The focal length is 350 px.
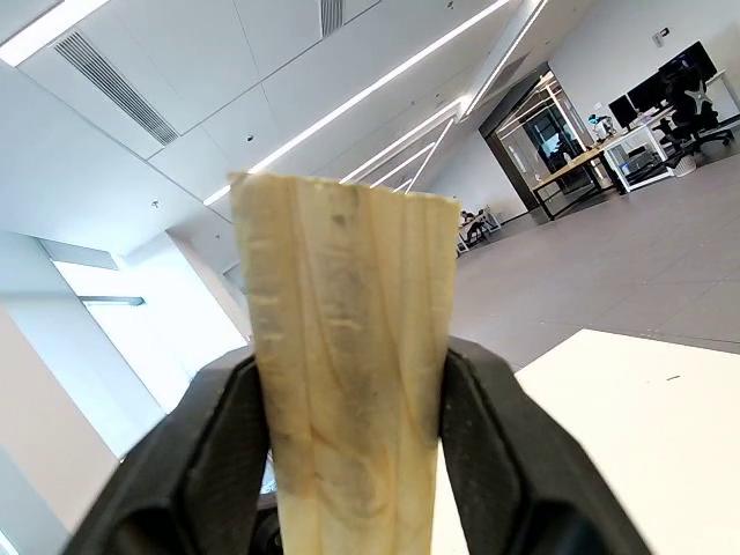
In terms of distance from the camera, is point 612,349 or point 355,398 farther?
point 612,349

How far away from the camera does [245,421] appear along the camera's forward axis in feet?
0.24

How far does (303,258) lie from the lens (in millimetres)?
70

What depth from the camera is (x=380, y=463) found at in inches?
3.16

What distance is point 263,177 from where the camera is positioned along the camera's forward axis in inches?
2.63

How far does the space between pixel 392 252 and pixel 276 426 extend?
47mm

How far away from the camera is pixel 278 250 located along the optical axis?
0.07 m

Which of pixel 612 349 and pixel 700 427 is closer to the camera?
pixel 700 427

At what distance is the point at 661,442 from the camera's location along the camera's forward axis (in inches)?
15.66

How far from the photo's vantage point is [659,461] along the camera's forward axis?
14.99 inches

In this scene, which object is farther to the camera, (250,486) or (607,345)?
(607,345)

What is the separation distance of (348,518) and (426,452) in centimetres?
2.4

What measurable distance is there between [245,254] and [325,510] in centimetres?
6.1

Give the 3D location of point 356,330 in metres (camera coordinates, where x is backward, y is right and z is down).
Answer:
(-0.073, -0.001, 0.004)

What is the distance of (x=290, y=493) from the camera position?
0.273 feet

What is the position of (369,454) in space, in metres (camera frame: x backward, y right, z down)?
(-0.079, 0.001, 0.033)

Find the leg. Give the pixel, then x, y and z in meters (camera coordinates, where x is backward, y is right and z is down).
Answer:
(346,347), at (-0.073, -0.004, 0.008)

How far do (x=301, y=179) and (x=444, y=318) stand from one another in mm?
42
